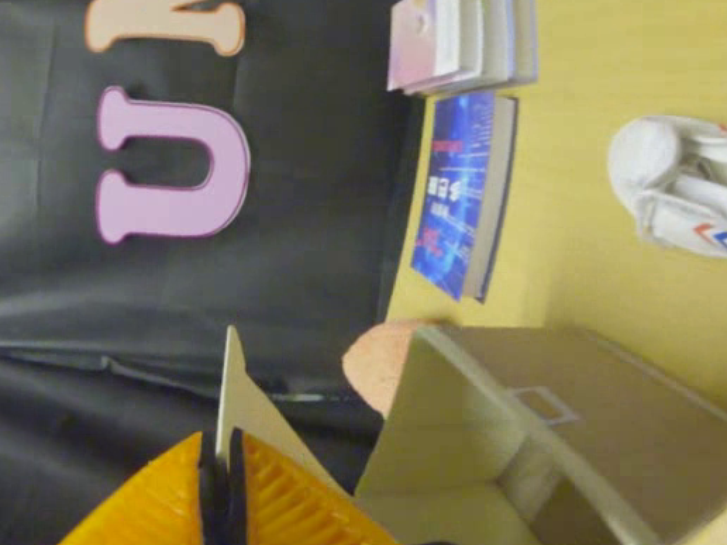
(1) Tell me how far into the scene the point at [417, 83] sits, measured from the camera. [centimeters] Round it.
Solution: 57 cm
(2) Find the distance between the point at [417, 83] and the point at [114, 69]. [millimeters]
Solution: 548 mm
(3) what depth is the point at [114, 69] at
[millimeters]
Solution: 678 mm
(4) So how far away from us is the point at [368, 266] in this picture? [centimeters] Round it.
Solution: 93 cm
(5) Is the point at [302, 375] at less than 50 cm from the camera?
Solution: no
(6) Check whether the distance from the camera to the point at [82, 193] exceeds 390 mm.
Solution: yes
